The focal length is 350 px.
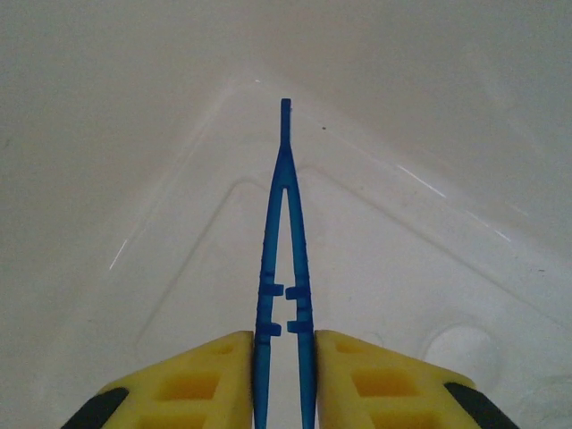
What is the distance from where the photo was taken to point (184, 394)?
0.071 meters

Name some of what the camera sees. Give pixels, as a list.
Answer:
- dark blue tweezers (284, 167)

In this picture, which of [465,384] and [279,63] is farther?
[279,63]

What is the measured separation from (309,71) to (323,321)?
0.373ft

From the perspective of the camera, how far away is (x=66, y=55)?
6.14 inches

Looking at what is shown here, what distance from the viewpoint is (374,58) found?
6.26 inches

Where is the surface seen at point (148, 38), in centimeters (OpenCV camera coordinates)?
(-5.9, -8.0, 15.7)

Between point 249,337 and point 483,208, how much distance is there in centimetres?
13.0

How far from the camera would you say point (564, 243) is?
0.164 meters

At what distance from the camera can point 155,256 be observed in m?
0.156

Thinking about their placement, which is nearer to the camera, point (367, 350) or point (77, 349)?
point (367, 350)

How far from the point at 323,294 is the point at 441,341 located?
6.0 centimetres

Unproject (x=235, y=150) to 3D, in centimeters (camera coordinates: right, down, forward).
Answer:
(-2.0, -2.9, 15.5)

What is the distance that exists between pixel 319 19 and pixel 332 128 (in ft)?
0.165

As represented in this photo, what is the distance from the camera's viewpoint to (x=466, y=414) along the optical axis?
5.4 cm

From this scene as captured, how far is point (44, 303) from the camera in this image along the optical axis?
160 mm

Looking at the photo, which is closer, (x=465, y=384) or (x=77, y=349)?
(x=465, y=384)

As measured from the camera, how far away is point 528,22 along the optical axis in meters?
0.160
